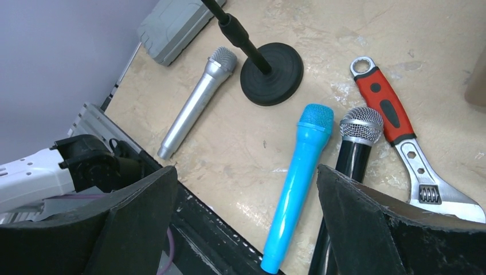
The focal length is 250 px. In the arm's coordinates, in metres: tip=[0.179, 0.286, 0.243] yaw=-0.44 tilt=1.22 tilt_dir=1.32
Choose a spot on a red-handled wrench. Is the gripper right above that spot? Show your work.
Red-handled wrench: at (436, 197)
Going straight down, the gripper lands at: (324, 212)
Offset right in the picture ~ 0.127 m
Offset up in the picture ~ 0.010 m
Picture right, in the arm's axes = (cos(yaw), sin(yaw)) = (cos(-0.44), sin(-0.44)) = (0.905, -0.426)
Picture up, in the arm's axes = (-sin(yaw), cos(yaw)) = (0.426, 0.905)
Move = offset right * picture right + offset up * picture up = 0.127 * (0.905, -0.426) + 0.010 * (0.426, 0.905) = (0.119, -0.045) m
Goal = tip + move = (0.179, 0.286) + (0.119, -0.045) = (0.298, 0.241) m
Distance to move = sqrt(0.119**2 + (-0.045)**2) = 0.127 m
Lined up (within 0.02 m)? 0.127 >= 0.02, so no
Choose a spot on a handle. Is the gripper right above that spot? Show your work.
Handle: at (377, 91)
Going straight down, the gripper lands at: (324, 212)
Offset right in the picture ~ 0.091 m
Offset up in the picture ~ 0.147 m
Picture right, in the arm's axes = (cos(yaw), sin(yaw)) = (cos(-0.44), sin(-0.44)) = (0.905, -0.426)
Picture up, in the arm's axes = (-sin(yaw), cos(yaw)) = (0.426, 0.905)
Move = offset right * picture right + offset up * picture up = 0.091 * (0.905, -0.426) + 0.147 * (0.426, 0.905) = (0.145, 0.094) m
Goal = tip + move = (0.179, 0.286) + (0.145, 0.094) = (0.324, 0.380) m
Distance to move = sqrt(0.145**2 + 0.094**2) = 0.173 m
Lined up (within 0.02 m)? 0.173 >= 0.02, so no
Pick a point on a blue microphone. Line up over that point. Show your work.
Blue microphone: at (314, 125)
Going straight down, the gripper lands at: (324, 212)
Offset right in the picture ~ 0.011 m, after correcting for the viewing angle (in raw pixels, the point is left of the landing spot)
Offset up in the picture ~ 0.104 m
Picture right, in the arm's axes = (cos(yaw), sin(yaw)) = (cos(-0.44), sin(-0.44)) = (0.905, -0.426)
Picture up, in the arm's axes = (-sin(yaw), cos(yaw)) = (0.426, 0.905)
Move = offset right * picture right + offset up * picture up = 0.011 * (0.905, -0.426) + 0.104 * (0.426, 0.905) = (0.054, 0.089) m
Goal = tip + move = (0.179, 0.286) + (0.054, 0.089) = (0.233, 0.375) m
Distance to move = sqrt(0.054**2 + 0.089**2) = 0.104 m
Lined up before the move (within 0.02 m)? 0.104 >= 0.02, so no
